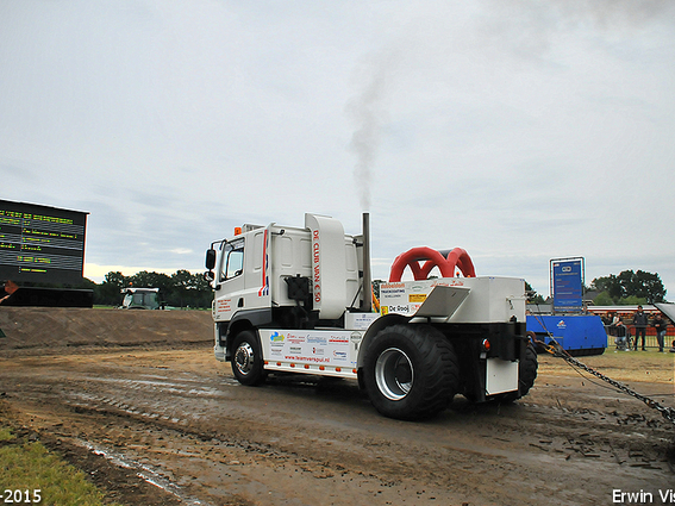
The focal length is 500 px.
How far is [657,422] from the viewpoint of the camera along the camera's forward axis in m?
6.74

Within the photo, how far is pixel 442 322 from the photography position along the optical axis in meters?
6.87

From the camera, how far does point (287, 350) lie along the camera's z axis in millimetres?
8967

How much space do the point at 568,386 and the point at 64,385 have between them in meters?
9.80

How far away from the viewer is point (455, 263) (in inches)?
318

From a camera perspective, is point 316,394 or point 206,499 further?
point 316,394

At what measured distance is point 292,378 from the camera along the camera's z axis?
444 inches

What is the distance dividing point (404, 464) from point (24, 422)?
4.69m

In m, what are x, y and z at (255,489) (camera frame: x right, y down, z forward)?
(-0.68, 1.96, 4.11)

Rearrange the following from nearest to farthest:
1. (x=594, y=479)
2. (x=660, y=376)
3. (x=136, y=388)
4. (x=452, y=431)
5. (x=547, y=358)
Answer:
1. (x=594, y=479)
2. (x=452, y=431)
3. (x=136, y=388)
4. (x=660, y=376)
5. (x=547, y=358)

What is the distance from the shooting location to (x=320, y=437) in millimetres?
5860

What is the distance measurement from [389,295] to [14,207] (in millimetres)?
17274

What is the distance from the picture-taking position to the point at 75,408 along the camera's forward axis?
7.08 meters

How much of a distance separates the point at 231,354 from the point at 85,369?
4.19 metres

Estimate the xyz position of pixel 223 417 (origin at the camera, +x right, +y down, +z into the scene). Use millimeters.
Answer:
(-1561, 2244, 6757)

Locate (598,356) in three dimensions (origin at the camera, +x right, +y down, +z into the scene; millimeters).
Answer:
(9081, 3617, 17534)

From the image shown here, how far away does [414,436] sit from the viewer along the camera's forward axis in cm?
596

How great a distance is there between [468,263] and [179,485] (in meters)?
6.06

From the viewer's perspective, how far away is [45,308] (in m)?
19.9

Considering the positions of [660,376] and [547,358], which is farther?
[547,358]

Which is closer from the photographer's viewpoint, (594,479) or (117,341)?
(594,479)

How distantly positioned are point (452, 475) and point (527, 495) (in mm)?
705

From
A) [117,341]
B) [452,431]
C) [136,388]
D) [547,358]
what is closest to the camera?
[452,431]
